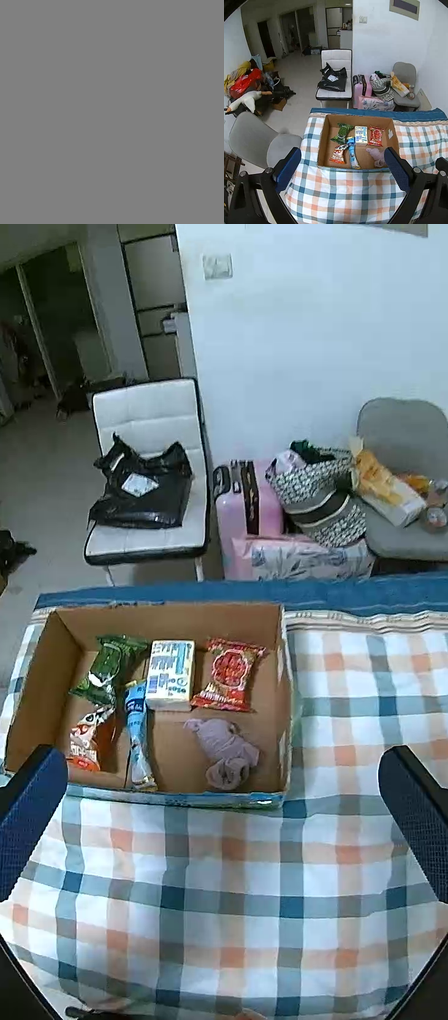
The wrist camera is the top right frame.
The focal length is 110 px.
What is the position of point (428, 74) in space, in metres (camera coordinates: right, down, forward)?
(1.110, -0.485, 0.856)

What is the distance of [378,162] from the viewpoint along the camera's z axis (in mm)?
386

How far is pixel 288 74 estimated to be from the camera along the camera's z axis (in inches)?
97.77

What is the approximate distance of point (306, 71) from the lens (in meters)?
2.486

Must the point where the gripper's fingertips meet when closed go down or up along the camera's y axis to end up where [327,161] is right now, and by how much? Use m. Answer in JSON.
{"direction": "down", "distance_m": 0.186}

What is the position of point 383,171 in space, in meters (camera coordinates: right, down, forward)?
(0.215, 0.268, 0.387)

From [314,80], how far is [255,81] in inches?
49.19

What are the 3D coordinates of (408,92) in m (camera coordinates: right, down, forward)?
(0.894, -0.253, 1.079)

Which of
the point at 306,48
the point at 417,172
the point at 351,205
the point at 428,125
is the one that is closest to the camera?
the point at 417,172

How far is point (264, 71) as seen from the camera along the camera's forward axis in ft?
5.800

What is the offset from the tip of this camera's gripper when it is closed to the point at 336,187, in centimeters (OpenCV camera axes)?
(-1.0, 28.1, 23.7)

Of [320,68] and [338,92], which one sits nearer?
[338,92]

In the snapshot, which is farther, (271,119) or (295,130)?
(271,119)

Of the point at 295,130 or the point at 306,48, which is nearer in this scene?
the point at 295,130

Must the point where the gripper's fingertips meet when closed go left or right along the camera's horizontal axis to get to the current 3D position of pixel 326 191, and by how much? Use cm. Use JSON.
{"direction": "left", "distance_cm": 5.6}

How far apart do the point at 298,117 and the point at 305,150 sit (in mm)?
1152

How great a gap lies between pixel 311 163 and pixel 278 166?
43.6cm

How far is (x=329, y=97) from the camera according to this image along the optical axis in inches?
46.59

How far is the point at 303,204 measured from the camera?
0.311 m

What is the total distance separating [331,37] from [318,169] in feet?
13.201

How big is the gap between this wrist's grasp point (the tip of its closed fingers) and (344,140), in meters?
0.367

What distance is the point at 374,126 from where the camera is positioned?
52.5 cm

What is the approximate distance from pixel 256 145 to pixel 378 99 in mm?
1391

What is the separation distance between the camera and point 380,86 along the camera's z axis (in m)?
1.101

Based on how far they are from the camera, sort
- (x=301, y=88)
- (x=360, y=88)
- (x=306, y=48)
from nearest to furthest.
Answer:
1. (x=360, y=88)
2. (x=301, y=88)
3. (x=306, y=48)

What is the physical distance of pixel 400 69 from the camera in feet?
3.685

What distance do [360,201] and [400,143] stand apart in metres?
0.368
